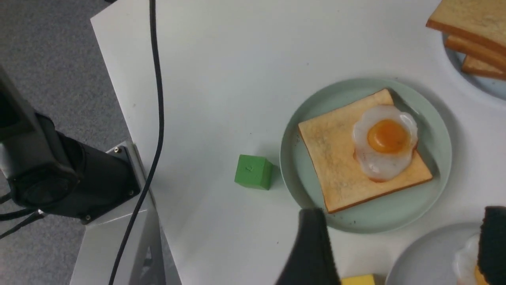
- Compared to 3 cm, is the green cube wider? Answer yes or no.
- yes
